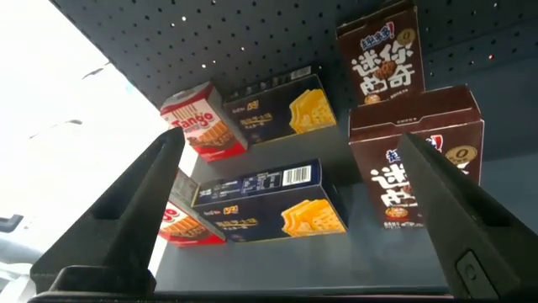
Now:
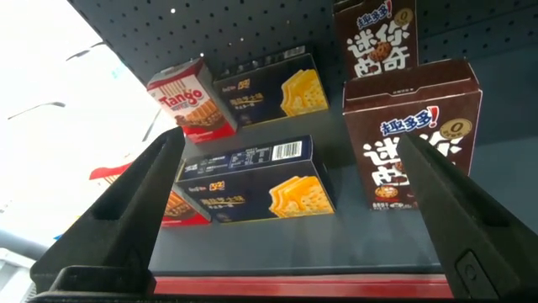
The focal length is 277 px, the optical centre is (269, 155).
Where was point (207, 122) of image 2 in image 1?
[218, 142]
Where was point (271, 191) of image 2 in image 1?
[283, 213]
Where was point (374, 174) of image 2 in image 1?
[383, 196]
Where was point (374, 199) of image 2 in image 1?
[385, 219]
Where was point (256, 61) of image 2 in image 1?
[264, 83]
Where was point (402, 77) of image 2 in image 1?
[405, 104]
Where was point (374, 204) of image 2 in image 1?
[385, 224]
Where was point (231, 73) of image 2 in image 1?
[240, 95]
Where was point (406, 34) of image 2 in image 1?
[410, 53]
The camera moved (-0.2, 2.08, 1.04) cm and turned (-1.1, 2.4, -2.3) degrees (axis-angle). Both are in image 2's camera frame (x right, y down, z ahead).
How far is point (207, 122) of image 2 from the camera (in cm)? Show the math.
Same point in image 1: (218, 142)
Lens distortion: small
Without the rotation = (218, 142) rotated by (1.1, -2.4, 2.3) degrees = (207, 134)
Disparity in y = 134 - 122 = 12 px
Pixels from centre = 134 - 155 = -21 px
Depth = (focal length × move down - pixels from centre × move ahead) / disparity = (277 × 2.08 - (-21) × 1.04) / 12 = (576.16 - (-21.84)) / 12 = 598 / 12 = 49.8 cm
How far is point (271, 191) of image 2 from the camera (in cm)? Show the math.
Same point in image 1: (283, 213)
Lens distortion: small
Without the rotation = (283, 213) rotated by (1.1, -2.4, 2.3) degrees = (269, 208)
Disparity in y = 208 - 191 = 17 px
Pixels from centre = 208 - 155 = 53 px
Depth = (focal length × move down - pixels from centre × move ahead) / disparity = (277 × 2.08 - 53 × 1.04) / 17 = (576.16 - 55.12) / 17 = 521.04 / 17 = 30.6 cm
